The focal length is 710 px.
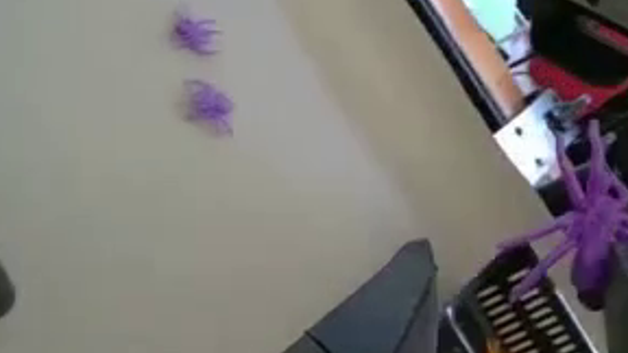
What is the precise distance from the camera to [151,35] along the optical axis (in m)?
0.37

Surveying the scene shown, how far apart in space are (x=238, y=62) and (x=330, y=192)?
0.291 feet

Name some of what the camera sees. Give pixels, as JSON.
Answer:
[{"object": "spider", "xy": [594, 216]}]

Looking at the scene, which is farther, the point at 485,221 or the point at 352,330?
the point at 485,221

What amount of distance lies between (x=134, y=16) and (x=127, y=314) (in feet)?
0.51

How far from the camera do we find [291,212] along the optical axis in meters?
0.38

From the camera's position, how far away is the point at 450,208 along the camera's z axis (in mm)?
474

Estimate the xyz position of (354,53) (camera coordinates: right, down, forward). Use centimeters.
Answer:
(2.9, -8.3, 47.8)

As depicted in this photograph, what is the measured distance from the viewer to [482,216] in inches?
19.46

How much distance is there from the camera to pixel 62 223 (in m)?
0.30

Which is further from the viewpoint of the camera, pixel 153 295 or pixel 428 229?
pixel 428 229

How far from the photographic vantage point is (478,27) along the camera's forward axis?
64.7 cm

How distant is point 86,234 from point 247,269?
0.08 m

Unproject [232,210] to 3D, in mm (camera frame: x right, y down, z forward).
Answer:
(-38, 16, 354)

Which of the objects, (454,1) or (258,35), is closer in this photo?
(258,35)

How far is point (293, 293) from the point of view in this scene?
0.35m

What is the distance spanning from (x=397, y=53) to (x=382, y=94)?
4.7cm

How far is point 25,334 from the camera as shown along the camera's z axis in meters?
0.27
